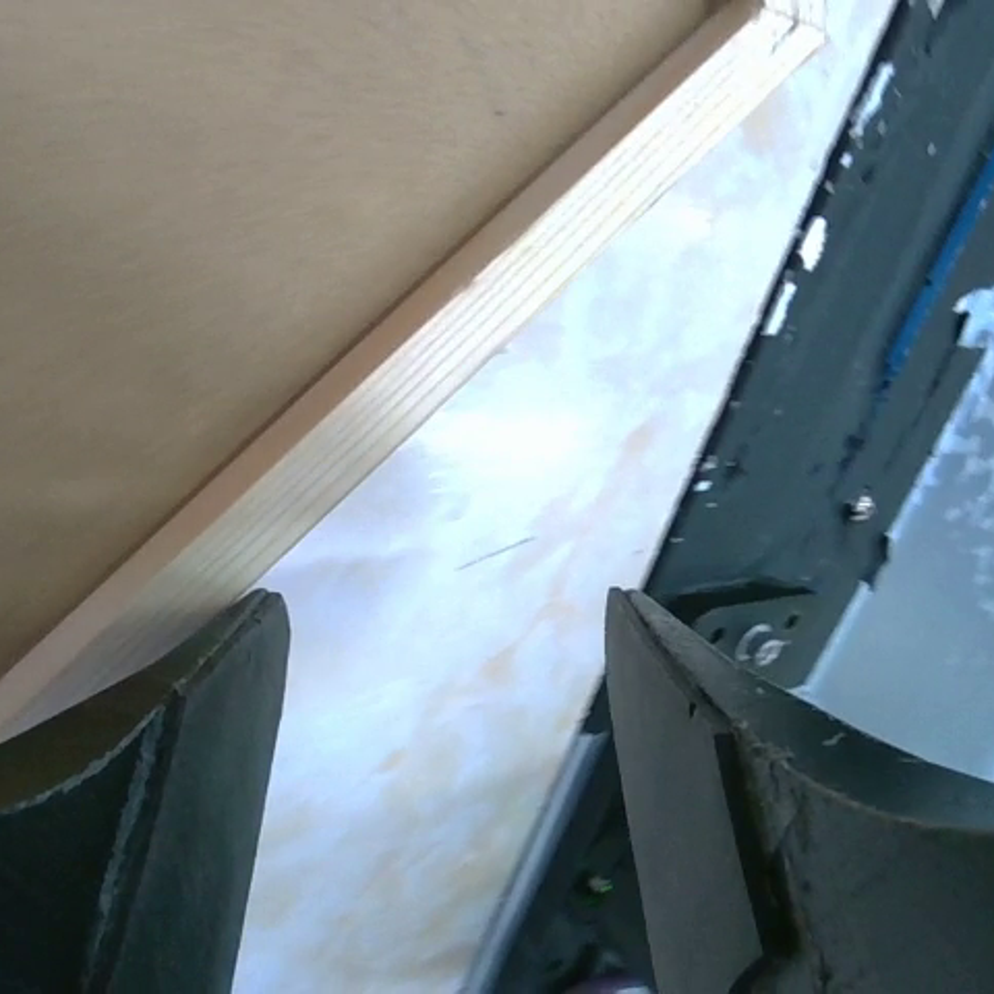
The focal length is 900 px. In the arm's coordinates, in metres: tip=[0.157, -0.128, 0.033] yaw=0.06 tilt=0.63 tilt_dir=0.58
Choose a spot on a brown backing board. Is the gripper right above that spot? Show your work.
Brown backing board: at (322, 446)
Spot straight below the gripper: (358, 525)
Gap right in the picture ≈ -0.010 m
Gap up in the picture ≈ 0.026 m
Picture right, in the arm's axes = (cos(yaw), sin(yaw)) = (cos(0.06), sin(0.06)) = (0.998, 0.060)
Picture up, in the arm's axes = (-sin(yaw), cos(yaw)) = (-0.060, 0.998)
Move = gap right · picture right + gap up · picture up = -0.010 · (0.998, 0.060) + 0.026 · (-0.060, 0.998) = (-0.012, 0.025) m
Target = tip + move = (0.157, -0.128) + (-0.012, 0.025) = (0.145, -0.103) m
Length of the move = √((-0.012)² + 0.025²) = 0.028 m
Lined up (within 0.02 m)? 0.028 ≥ 0.02, so no
